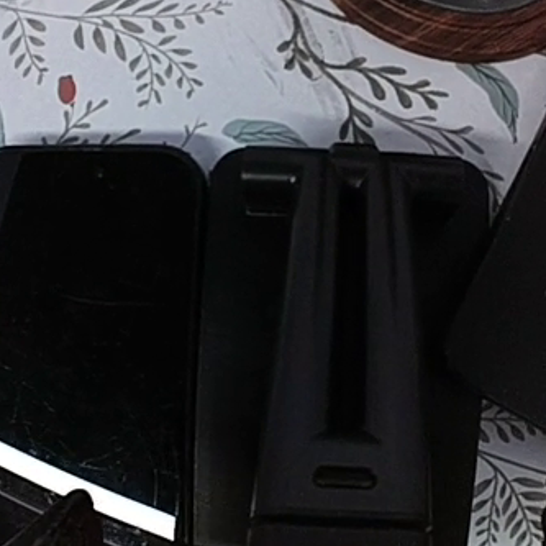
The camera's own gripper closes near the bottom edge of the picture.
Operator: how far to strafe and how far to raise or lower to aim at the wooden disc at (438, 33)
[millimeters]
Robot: 32 right, 76 up
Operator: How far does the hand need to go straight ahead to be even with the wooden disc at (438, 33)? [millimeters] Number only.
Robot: 89
